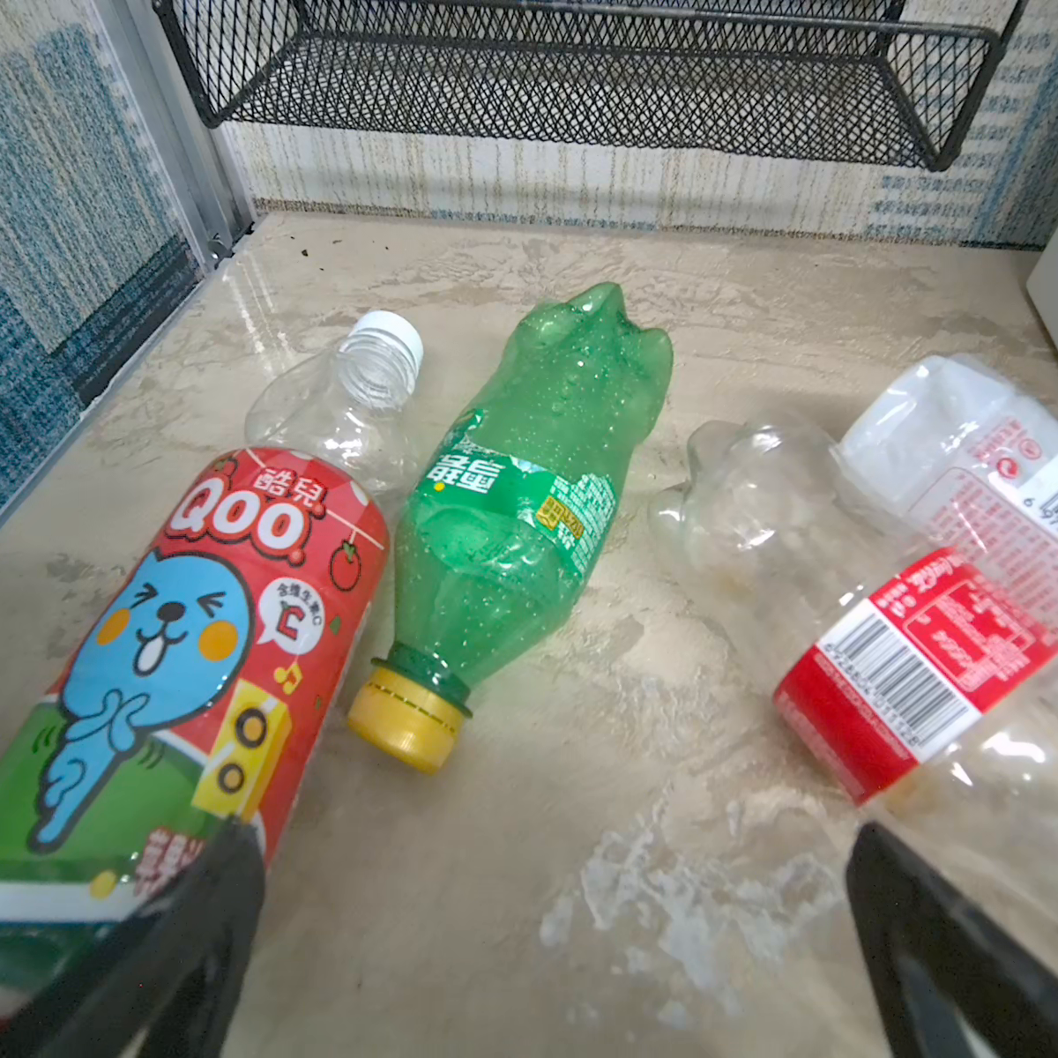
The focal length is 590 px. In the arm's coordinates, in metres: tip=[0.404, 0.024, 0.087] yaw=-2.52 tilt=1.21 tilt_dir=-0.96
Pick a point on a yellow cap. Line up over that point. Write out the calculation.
Yellow cap: at (402, 718)
Spot straight below the gripper: (558, 934)
Error right in the image ≈ -0.041 m
Error up in the image ≈ 0.041 m
Image right, in the arm's axes = (cos(yaw), sin(yaw)) = (cos(-2.52), sin(-2.52)) = (-0.813, -0.582)
Image up, in the arm's axes = (-sin(yaw), cos(yaw)) = (0.582, -0.813)
Move = error right × image right + error up × image up = -0.041 × (-0.813, -0.582) + 0.041 × (0.582, -0.813) = (0.057, -0.009) m
New position = tip + move = (0.404, 0.024) + (0.057, -0.009) = (0.461, 0.015) m
Distance to move = √(0.057² + (-0.009)²) = 0.058 m
Lined up before the move (within 0.02 m)? 0.058 ≥ 0.02, so no
